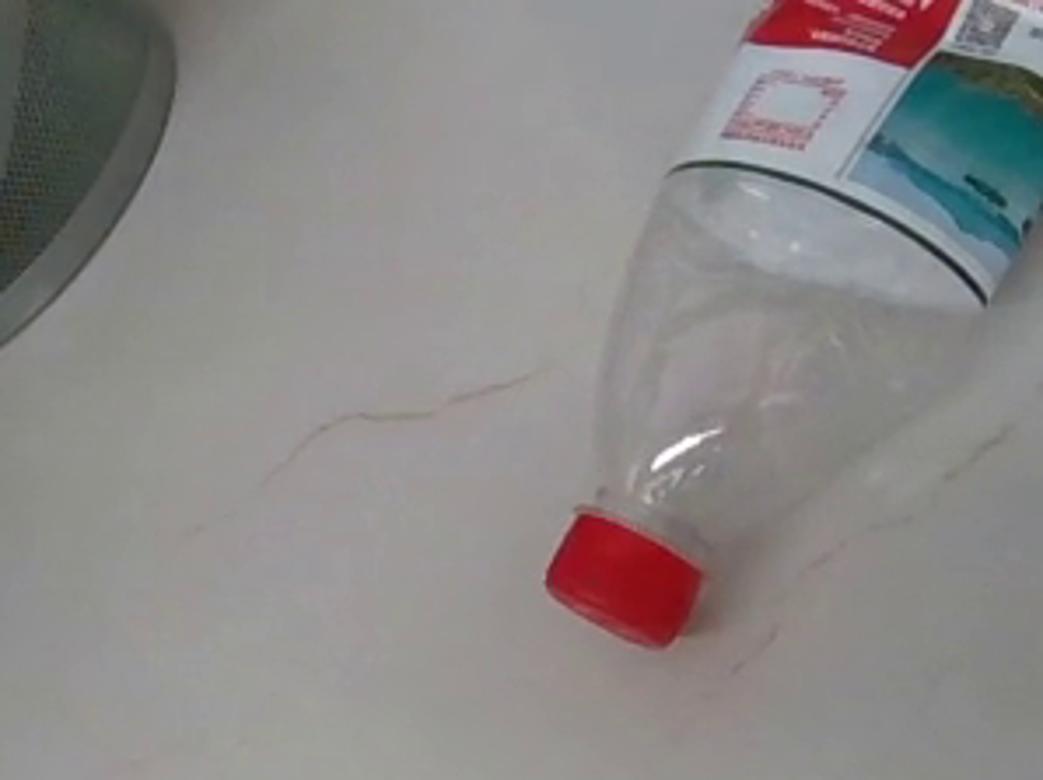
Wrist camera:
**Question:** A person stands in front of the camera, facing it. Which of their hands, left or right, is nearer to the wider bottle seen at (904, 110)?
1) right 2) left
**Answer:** 2) left

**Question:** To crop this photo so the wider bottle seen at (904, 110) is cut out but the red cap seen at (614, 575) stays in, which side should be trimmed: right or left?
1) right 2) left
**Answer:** 1) right

